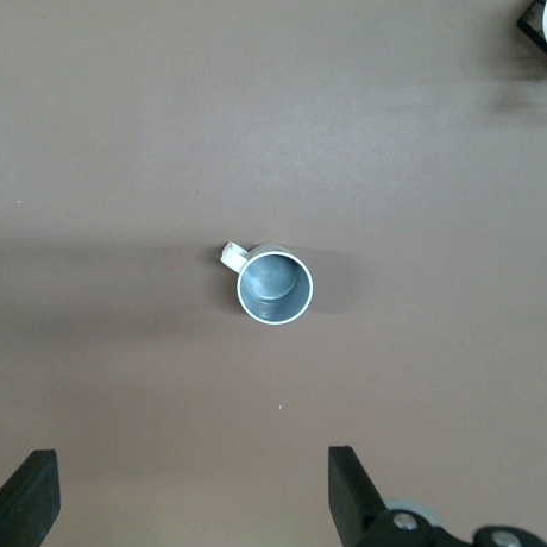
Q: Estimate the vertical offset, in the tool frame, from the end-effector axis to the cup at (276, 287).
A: up: 1.1 centimeters
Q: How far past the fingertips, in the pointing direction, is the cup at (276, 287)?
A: ~42.7 centimeters
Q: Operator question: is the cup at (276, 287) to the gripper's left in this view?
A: no
